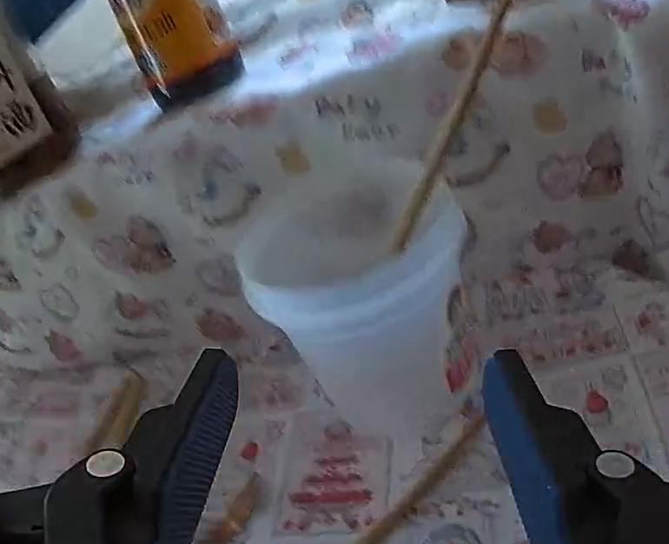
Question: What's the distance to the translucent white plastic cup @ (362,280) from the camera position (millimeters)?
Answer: Around 187 mm.

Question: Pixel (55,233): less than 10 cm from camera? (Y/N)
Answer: N.

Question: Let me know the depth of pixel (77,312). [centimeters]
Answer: Around 34.1 cm.

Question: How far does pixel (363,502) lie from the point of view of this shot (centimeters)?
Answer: Around 22.5 cm.

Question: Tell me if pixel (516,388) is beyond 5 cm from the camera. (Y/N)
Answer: Y.

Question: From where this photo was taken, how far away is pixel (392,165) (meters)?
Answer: Around 0.251 m.

